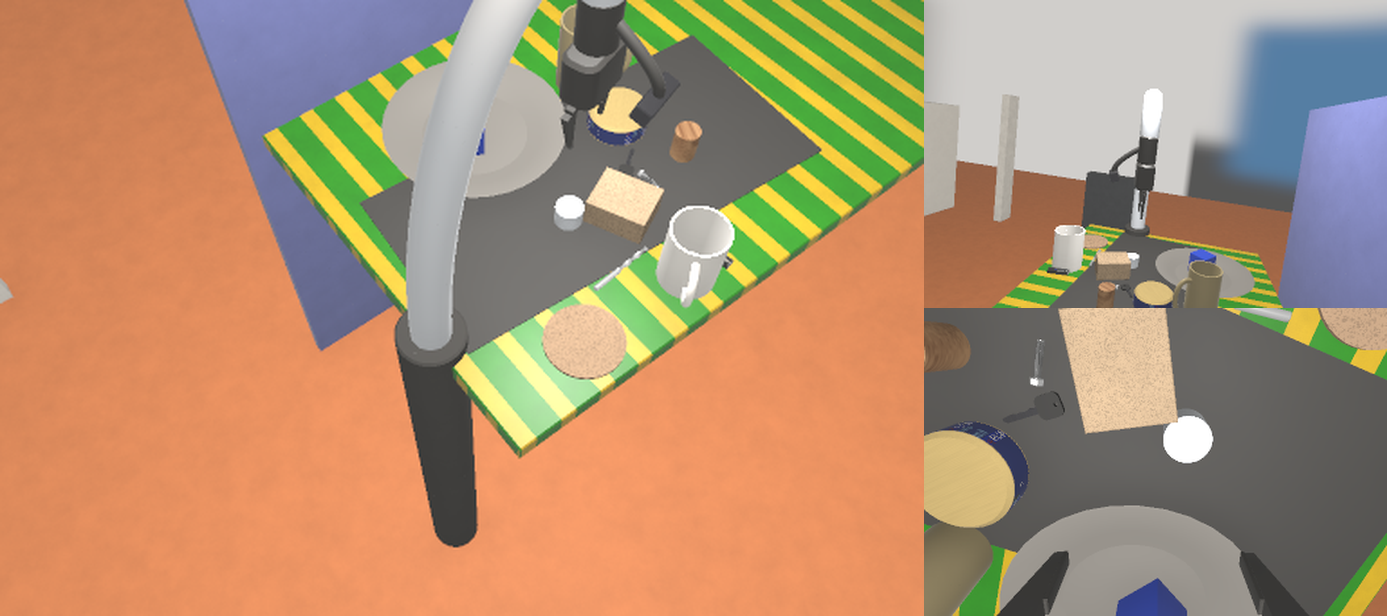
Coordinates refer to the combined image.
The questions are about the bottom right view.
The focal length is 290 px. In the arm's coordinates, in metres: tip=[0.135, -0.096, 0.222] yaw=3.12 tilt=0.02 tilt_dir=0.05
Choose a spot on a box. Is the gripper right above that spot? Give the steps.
Box: at (1122, 362)
Where the gripper would land: (1158, 435)
Error right in the image: about -0.024 m
Error up in the image: about 0.062 m
Image right, in the arm's axes = (cos(yaw), sin(yaw)) = (cos(3.12), sin(3.12)) = (-1.000, 0.022)
Image up, in the arm's axes = (-sin(yaw), cos(yaw)) = (-0.022, -1.000)
Move = error right * image right + error up * image up = -0.024 * (-1.000, 0.022) + 0.062 * (-0.022, -1.000) = (0.023, -0.063) m
Target = tip + move = (0.135, -0.096) + (0.023, -0.063) = (0.158, -0.159) m
Length of the move = sqrt(0.023^2 + (-0.063)^2) = 0.067 m
Lined up (within 0.02 m)? 0.067 >= 0.02, so no
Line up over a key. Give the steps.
Key: at (1041, 408)
Where the gripper would land: (1158, 435)
Error right in the image: about -0.097 m
Error up in the image: about 0.023 m
Image right, in the arm's axes = (cos(yaw), sin(yaw)) = (cos(3.12), sin(3.12)) = (-1.000, 0.022)
Image up, in the arm's axes = (-sin(yaw), cos(yaw)) = (-0.022, -1.000)
Move = error right * image right + error up * image up = -0.097 * (-1.000, 0.022) + 0.023 * (-0.022, -1.000) = (0.096, -0.025) m
Target = tip + move = (0.135, -0.096) + (0.096, -0.025) = (0.231, -0.121) m
Length of the move = sqrt(0.096^2 + (-0.025)^2) = 0.099 m
Lined up already (within 0.02 m)? 0.099 >= 0.02, so no
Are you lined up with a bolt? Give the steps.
Bolt: at (1037, 365)
Where the gripper would land: (1158, 435)
Error right in the image: about -0.093 m
Error up in the image: about 0.057 m
Image right, in the arm's axes = (cos(yaw), sin(yaw)) = (cos(3.12), sin(3.12)) = (-1.000, 0.022)
Image up, in the arm's axes = (-sin(yaw), cos(yaw)) = (-0.022, -1.000)
Move = error right * image right + error up * image up = -0.093 * (-1.000, 0.022) + 0.057 * (-0.022, -1.000) = (0.092, -0.059) m
Target = tip + move = (0.135, -0.096) + (0.092, -0.059) = (0.227, -0.155) m
Length of the move = sqrt(0.092^2 + (-0.059)^2) = 0.109 m
Lined up (within 0.02 m)? 0.109 >= 0.02, so no
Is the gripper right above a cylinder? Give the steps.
Cylinder: at (1187, 437)
Where the gripper would land: (1158, 435)
Error right in the image: about 0.022 m
Error up in the image: about 0.007 m
Image right, in the arm's axes = (cos(yaw), sin(yaw)) = (cos(3.12), sin(3.12)) = (-1.000, 0.022)
Image up, in the arm's axes = (-sin(yaw), cos(yaw)) = (-0.022, -1.000)
Move = error right * image right + error up * image up = 0.022 * (-1.000, 0.022) + 0.007 * (-0.022, -1.000) = (-0.022, -0.007) m
Target = tip + move = (0.135, -0.096) + (-0.022, -0.007) = (0.113, -0.103) m
Length of the move = sqrt((-0.022)^2 + (-0.007)^2) = 0.023 m
Lined up (within 0.02 m)? 0.023 >= 0.02, so no
